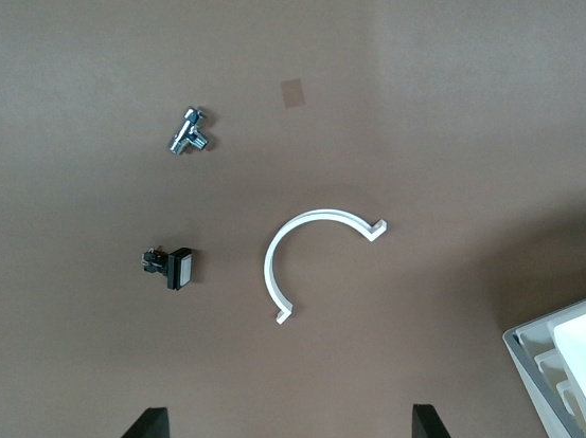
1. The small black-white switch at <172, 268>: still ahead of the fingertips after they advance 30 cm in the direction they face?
Yes.
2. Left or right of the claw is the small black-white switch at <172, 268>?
Left.
